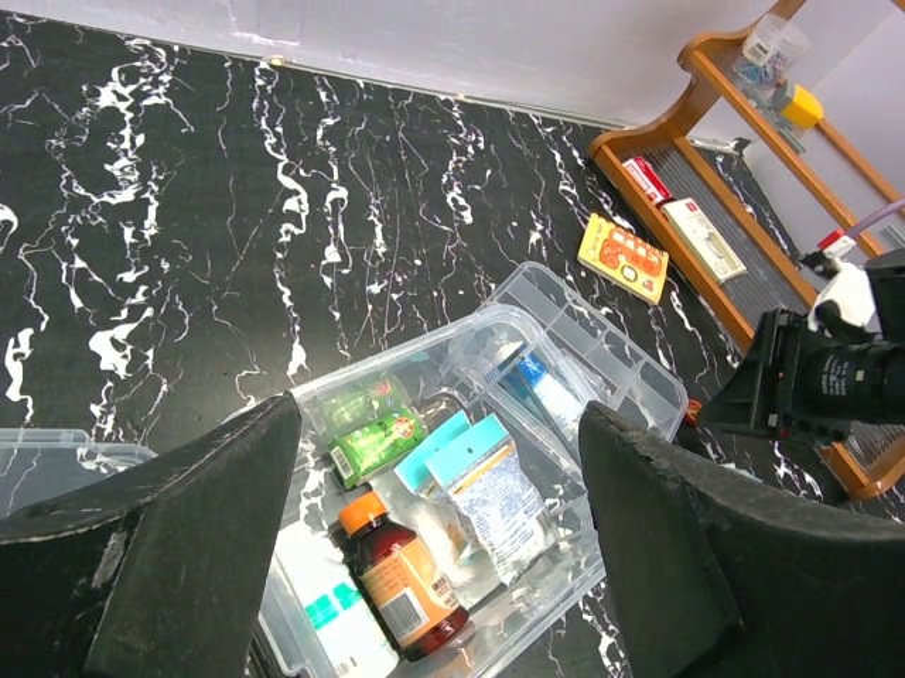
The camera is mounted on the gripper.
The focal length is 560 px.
**what sideways move puts the gripper in line with the orange cap at pixel (369, 507)?**
left 4.4 cm

**How far forward until the jaws are level with the orange cap at pixel (369, 507)?**
6.4 cm

